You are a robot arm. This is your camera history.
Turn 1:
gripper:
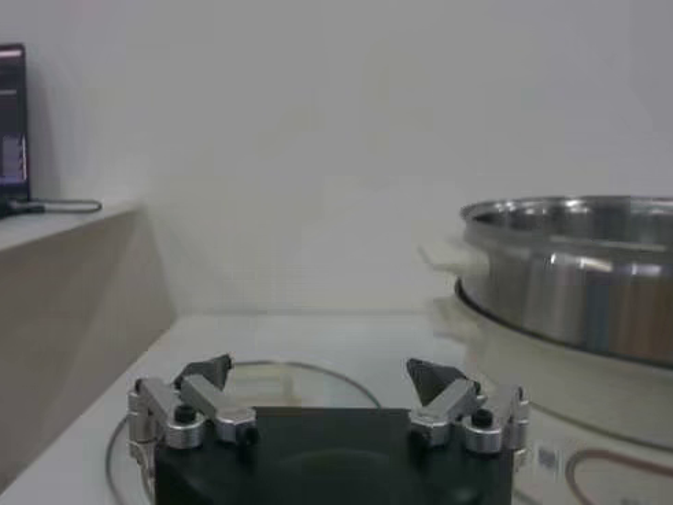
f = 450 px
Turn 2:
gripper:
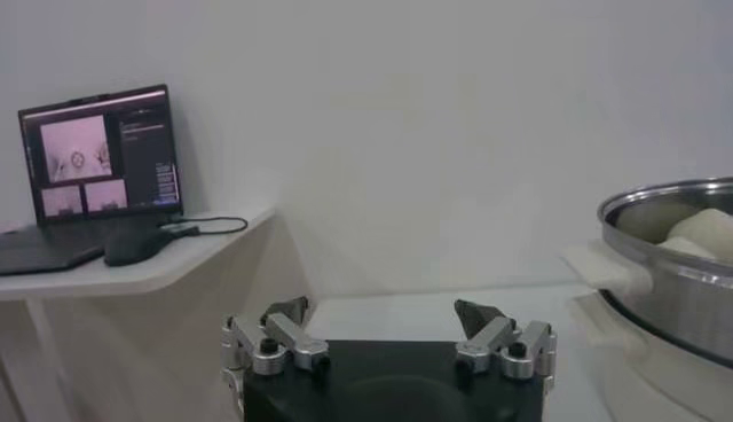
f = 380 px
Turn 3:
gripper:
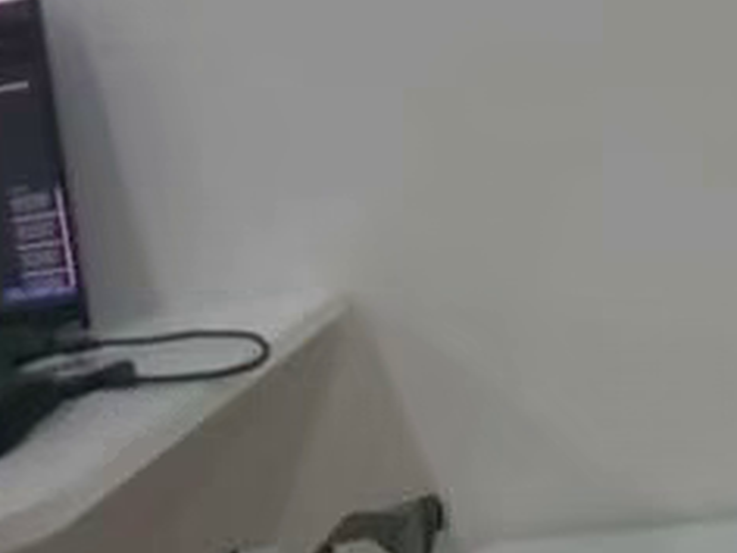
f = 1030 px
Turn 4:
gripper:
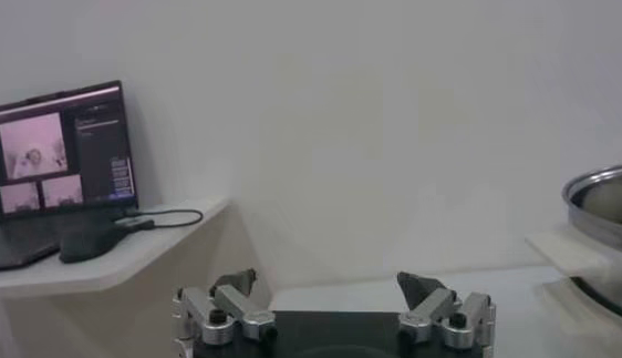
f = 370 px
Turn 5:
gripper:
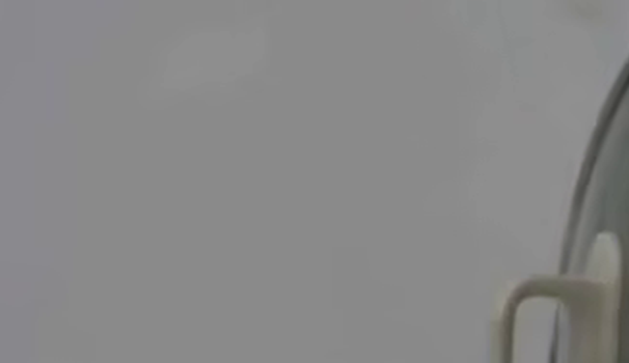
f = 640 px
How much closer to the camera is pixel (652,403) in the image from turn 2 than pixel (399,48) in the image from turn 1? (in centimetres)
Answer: 36.3 cm.
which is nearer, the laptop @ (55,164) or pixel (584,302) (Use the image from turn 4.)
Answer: Pixel (584,302).
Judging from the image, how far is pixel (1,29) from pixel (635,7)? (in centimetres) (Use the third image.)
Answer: 43.2 cm.
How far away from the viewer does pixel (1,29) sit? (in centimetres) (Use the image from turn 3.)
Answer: 76.9 cm.
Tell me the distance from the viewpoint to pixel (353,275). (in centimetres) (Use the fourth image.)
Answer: 70.1 cm.
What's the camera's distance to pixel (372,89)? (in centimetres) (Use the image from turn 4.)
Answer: 63.4 cm.
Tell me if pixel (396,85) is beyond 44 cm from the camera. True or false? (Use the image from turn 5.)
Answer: True.
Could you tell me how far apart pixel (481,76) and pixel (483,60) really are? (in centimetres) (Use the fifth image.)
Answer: 1.5 cm.
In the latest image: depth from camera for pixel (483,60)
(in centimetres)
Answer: 59.1 cm.
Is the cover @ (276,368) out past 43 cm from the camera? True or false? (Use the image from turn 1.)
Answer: True.
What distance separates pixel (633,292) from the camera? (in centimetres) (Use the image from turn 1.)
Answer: 28.2 cm.
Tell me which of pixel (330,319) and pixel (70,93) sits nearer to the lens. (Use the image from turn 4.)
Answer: Pixel (330,319).
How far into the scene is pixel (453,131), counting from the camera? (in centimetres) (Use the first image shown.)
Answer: 70.2 cm.
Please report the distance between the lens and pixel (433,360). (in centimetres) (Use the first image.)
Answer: 59.7 cm.
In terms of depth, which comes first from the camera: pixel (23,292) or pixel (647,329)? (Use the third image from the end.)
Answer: Pixel (647,329).
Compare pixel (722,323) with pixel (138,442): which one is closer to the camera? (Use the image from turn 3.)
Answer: Pixel (138,442).
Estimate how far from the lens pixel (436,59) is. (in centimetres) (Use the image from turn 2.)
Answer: 62.8 cm.
